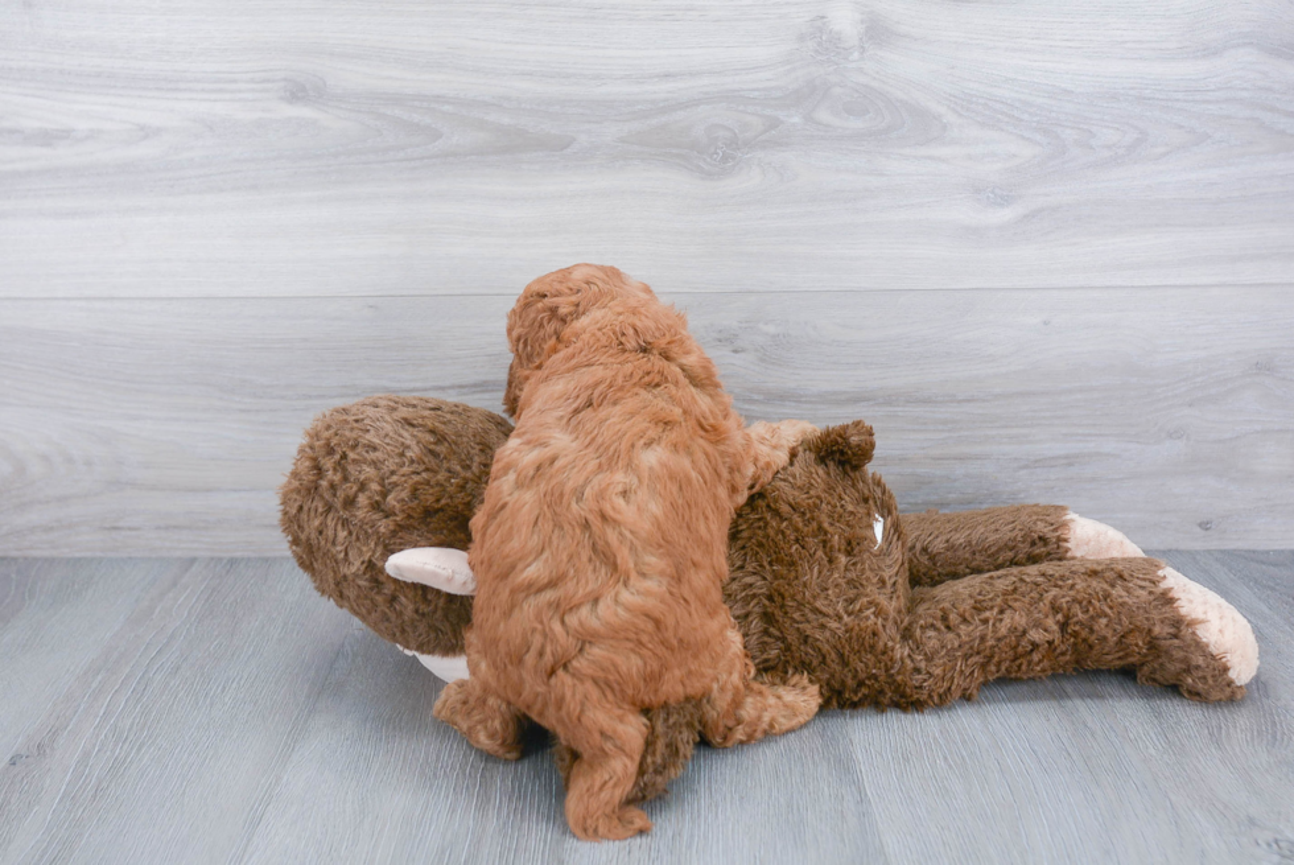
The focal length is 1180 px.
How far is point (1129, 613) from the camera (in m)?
0.641
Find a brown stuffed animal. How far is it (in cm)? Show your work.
Pixel: (783, 575)
Opposite edges: (281, 502), (1252, 641)
Size in pixels = √((1252 − 281)² + (641 − 502)²) = 981 px
Actual size ≈ 53.0 cm
Depth = focal length × actual size / size in pixels = 1180 × 53.0 / 981 = 63.8 cm
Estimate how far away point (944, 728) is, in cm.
63.2
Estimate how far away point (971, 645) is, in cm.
63.9
